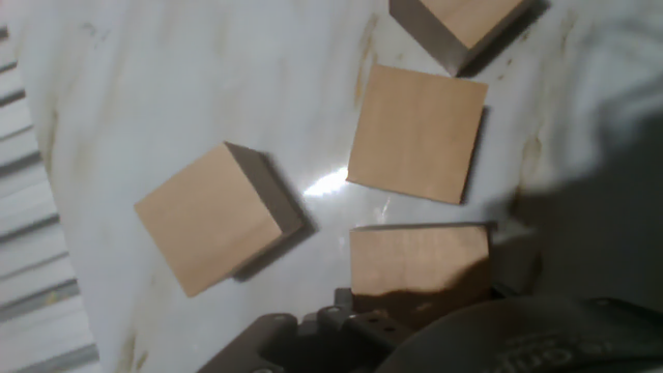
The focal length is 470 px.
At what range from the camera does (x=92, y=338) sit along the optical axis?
0.31 m

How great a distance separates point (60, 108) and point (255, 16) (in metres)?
0.15

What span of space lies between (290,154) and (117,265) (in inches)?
5.44

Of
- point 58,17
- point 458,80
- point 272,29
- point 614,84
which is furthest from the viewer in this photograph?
point 58,17

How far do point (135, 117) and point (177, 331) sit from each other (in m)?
0.14

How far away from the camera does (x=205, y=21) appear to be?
1.018 ft

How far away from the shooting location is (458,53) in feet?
0.81

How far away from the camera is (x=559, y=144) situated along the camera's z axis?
0.903 ft

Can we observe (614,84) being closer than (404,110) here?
No

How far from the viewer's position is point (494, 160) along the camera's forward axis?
0.920 feet

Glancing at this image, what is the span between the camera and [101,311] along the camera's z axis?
0.31 m

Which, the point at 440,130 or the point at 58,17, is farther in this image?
the point at 58,17

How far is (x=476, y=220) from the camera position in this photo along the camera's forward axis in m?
0.28

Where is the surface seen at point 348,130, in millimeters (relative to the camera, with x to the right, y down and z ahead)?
(7, -37, 294)

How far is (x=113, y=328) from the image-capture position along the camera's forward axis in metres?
0.31

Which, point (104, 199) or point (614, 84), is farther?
point (104, 199)

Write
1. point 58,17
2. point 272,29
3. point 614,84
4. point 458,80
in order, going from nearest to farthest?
1. point 458,80
2. point 614,84
3. point 272,29
4. point 58,17

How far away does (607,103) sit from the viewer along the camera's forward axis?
272 millimetres

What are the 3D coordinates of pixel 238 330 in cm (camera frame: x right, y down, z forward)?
(-6.3, 9.0, 29.9)

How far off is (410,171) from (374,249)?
0.04 meters

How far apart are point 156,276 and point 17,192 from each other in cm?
11.9

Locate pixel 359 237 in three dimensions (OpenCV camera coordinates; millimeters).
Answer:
(10, 23, 216)

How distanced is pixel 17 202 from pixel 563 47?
1.216 ft
